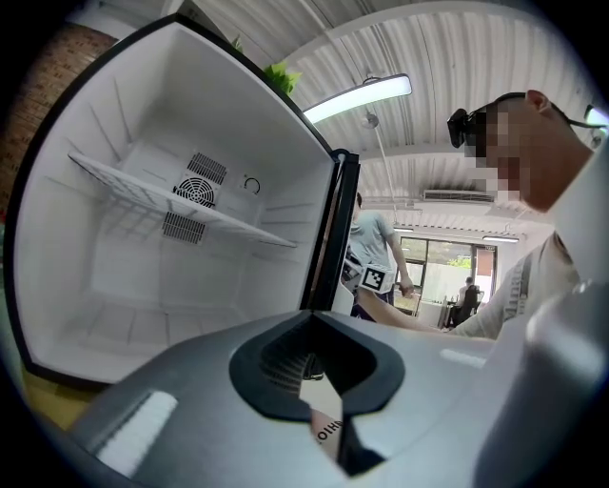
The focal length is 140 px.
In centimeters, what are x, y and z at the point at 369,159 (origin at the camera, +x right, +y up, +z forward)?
(106.8, 138.7, 215.5)

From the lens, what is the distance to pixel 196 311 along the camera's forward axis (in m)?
0.265

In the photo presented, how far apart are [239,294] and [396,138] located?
2.721 metres

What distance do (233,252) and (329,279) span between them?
25.1 cm

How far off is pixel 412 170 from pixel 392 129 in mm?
1020

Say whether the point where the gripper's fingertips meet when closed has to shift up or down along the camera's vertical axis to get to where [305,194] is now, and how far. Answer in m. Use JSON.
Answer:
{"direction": "up", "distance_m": 0.154}

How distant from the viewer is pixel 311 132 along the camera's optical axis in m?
0.228

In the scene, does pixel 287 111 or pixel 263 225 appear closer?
pixel 287 111

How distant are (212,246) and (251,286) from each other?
0.133 m

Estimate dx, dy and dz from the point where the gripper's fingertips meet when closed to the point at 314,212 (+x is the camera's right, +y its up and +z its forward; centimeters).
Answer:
(0.8, 11.1, 17.0)

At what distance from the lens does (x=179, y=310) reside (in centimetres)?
23.8

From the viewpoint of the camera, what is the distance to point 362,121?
1.332 metres

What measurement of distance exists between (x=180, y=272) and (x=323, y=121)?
2.537 m

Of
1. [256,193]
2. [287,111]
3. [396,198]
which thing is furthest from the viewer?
[396,198]

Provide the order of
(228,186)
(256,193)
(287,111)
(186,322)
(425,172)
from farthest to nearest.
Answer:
(425,172) → (256,193) → (228,186) → (186,322) → (287,111)

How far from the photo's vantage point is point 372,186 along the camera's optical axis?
3.219 m

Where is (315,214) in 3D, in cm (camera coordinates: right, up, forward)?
(1.7, 5.2, 27.7)

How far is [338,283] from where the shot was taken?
0.847ft

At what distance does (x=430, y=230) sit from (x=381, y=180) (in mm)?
2690

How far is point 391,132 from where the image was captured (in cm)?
167.5

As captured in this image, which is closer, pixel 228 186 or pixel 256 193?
pixel 228 186

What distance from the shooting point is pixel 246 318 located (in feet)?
1.030

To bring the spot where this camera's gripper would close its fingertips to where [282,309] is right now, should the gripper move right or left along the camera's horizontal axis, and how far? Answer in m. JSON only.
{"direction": "left", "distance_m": 0.056}

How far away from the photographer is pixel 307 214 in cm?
28.7

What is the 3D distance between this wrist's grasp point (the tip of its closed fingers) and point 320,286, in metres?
0.145

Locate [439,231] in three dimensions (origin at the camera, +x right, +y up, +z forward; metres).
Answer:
(4.209, 0.334, 3.663)
